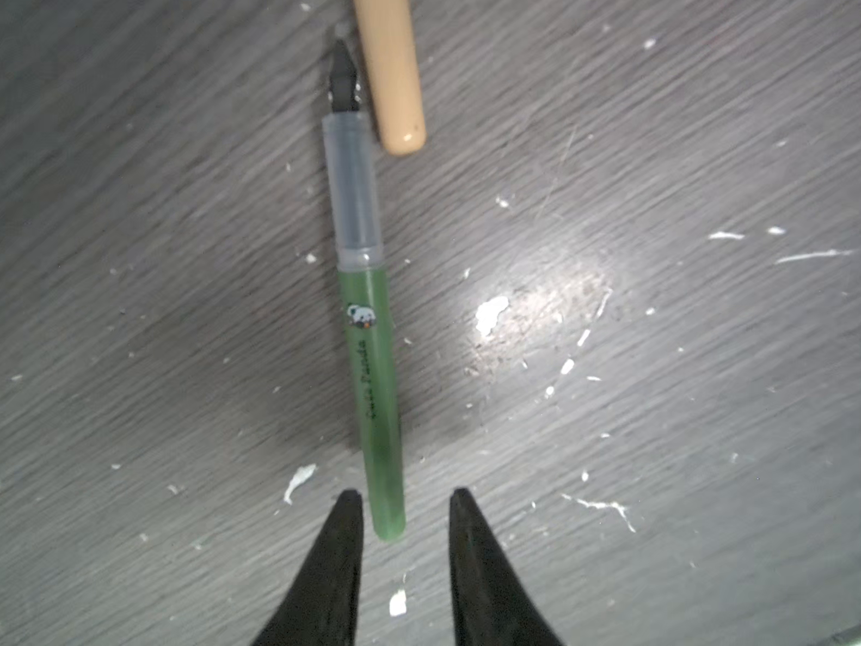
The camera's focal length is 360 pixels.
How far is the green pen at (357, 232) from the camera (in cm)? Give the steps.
Actual size ≈ 12.2 cm
Edge pixels: (336, 40), (391, 539)
Size in pixels = √((391 - 336)² + (539 - 40)²) = 502 px
Distance from the camera = focal length · actual size / size in pixels = 360 · 12.2 / 502 = 8.7 cm
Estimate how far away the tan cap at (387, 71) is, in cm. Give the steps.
Actual size ≈ 1.0 cm
Edge pixels: (367, 75), (417, 67)
Size in pixels = √((417 - 367)² + (75 - 67)²) = 51 px
Distance from the camera = focal length · actual size / size in pixels = 360 · 1.0 / 51 = 7.1 cm
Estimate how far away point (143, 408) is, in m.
0.103
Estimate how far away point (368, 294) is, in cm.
8.7
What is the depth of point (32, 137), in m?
0.082
